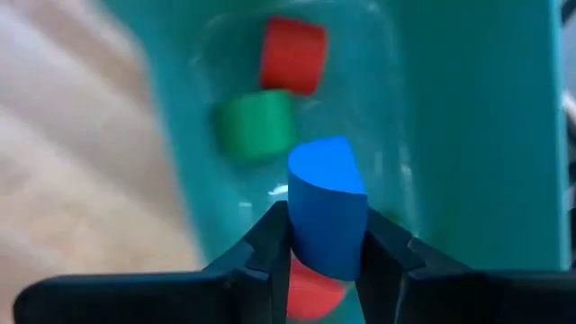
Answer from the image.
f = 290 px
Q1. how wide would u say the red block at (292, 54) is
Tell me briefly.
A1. Roughly 1.3 in.

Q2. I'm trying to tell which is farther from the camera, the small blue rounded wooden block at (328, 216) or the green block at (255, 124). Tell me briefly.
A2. Farther: the green block

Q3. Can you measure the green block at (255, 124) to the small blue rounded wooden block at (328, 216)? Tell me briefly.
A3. Straight line: 3.5 in.

